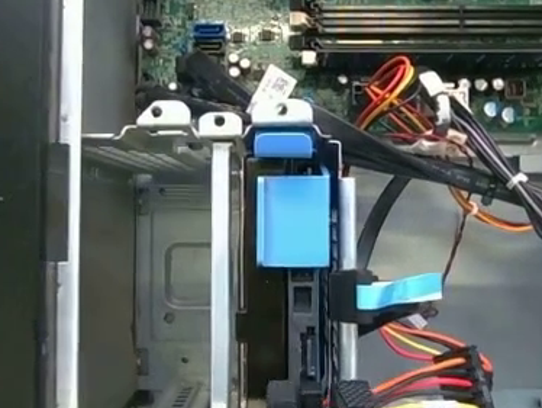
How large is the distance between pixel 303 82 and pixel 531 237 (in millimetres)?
154

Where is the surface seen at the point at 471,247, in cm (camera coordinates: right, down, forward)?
(11.2, 2.4, 32.1)

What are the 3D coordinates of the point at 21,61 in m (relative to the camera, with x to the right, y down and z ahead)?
(-0.066, -0.037, 0.151)

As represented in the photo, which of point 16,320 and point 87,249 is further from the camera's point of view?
point 87,249

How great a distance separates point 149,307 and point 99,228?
0.270 feet

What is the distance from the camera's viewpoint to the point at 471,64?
289 millimetres

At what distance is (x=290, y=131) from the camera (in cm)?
16.6

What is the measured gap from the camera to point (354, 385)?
0.508 feet

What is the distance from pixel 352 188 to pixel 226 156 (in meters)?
0.040

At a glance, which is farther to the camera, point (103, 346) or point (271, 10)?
point (271, 10)

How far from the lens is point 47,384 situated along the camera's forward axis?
0.503 ft

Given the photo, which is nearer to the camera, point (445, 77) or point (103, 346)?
point (103, 346)

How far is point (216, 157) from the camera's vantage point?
169 mm

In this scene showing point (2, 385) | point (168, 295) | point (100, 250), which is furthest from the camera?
point (168, 295)

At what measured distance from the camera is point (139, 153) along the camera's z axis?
0.714 ft

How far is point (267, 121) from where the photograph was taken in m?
0.164

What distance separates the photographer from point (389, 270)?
1.055ft

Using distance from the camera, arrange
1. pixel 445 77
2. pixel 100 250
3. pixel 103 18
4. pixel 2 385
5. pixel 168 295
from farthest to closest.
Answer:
pixel 168 295 > pixel 445 77 > pixel 100 250 > pixel 103 18 > pixel 2 385

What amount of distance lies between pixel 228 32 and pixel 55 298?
19.4 centimetres

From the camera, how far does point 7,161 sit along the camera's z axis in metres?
0.150

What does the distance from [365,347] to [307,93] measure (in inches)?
5.63

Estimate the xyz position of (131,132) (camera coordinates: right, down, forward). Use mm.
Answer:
(-42, -21, 172)

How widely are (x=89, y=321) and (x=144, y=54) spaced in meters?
0.148
